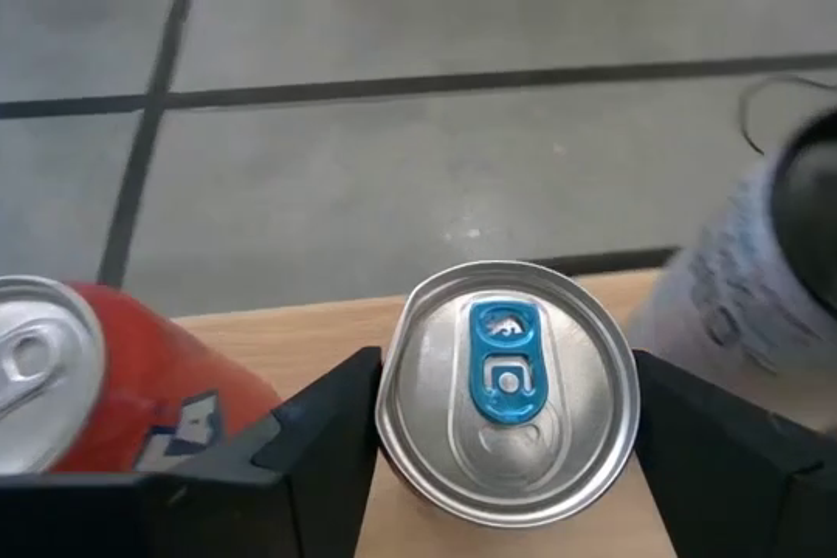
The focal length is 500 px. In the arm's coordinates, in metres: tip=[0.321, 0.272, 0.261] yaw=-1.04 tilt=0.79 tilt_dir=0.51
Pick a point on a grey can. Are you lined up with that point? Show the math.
Grey can: at (834, 265)
Going straight down, the gripper lands at: (504, 371)
Error right in the picture ≈ 0.056 m
Error up in the picture ≈ 0.010 m
Picture right, in the arm's axes = (cos(yaw), sin(yaw)) = (cos(-1.04), sin(-1.04)) = (0.506, -0.862)
Picture up, in the arm's axes = (-sin(yaw), cos(yaw)) = (0.862, 0.506)
Move = error right × picture right + error up × picture up = 0.056 × (0.506, -0.862) + 0.010 × (0.862, 0.506) = (0.037, -0.043) m
Goal = tip + move = (0.321, 0.272) + (0.037, -0.043) = (0.358, 0.229) m
Distance to move = √(0.037² + (-0.043)²) = 0.057 m
Lined up (within 0.02 m)? 0.057 ≥ 0.02, so no
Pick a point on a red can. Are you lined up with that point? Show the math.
Red can: at (51, 394)
Going straight down, the gripper lands at: (504, 371)
Error right in the picture ≈ -0.101 m
Error up in the picture ≈ -0.004 m
Picture right, in the arm's axes = (cos(yaw), sin(yaw)) = (cos(-1.04), sin(-1.04)) = (0.506, -0.862)
Picture up, in the arm's axes = (-sin(yaw), cos(yaw)) = (0.862, 0.506)
Move = error right × picture right + error up × picture up = -0.101 × (0.506, -0.862) + (-0.004) × (0.862, 0.506) = (-0.055, 0.085) m
Goal = tip + move = (0.321, 0.272) + (-0.055, 0.085) = (0.266, 0.357) m
Distance to move = √((-0.055)² + 0.085²) = 0.101 m
Lined up (within 0.02 m)? 0.101 ≥ 0.02, so no
